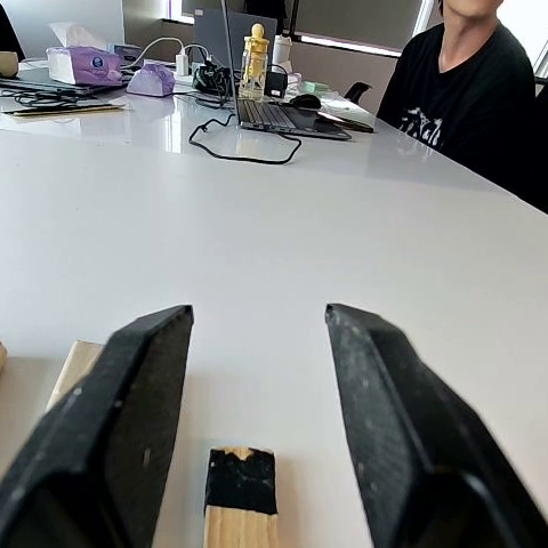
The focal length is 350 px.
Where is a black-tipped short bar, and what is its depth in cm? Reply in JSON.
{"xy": [240, 504], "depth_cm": 10.8}
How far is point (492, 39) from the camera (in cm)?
79.7
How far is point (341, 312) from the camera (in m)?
0.090
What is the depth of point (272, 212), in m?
0.330
